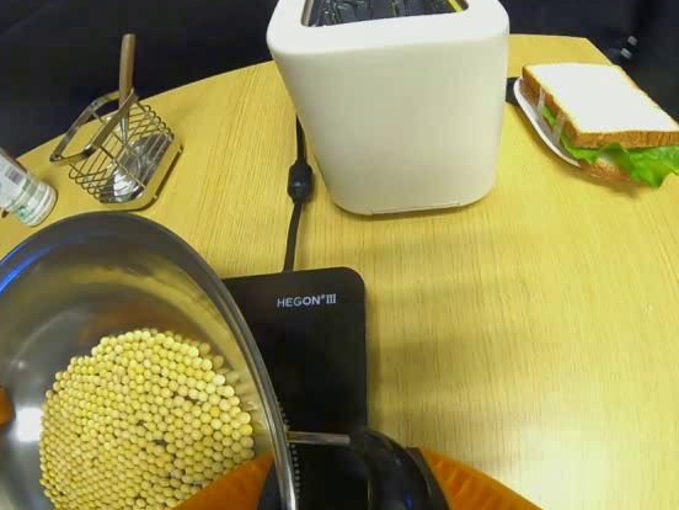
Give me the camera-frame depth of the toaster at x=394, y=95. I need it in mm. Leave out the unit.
180
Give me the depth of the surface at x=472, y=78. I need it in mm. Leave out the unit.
166
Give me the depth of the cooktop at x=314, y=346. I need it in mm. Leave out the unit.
198
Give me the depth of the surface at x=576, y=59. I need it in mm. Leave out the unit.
353
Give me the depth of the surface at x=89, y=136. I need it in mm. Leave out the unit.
510
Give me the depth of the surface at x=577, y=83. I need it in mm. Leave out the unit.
254
